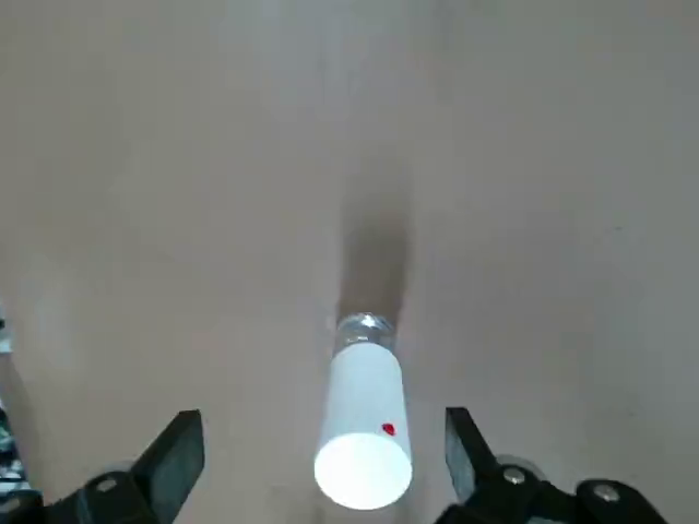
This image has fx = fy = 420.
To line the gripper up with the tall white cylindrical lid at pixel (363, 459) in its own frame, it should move 15 millimeters right and 72 millimeters down.
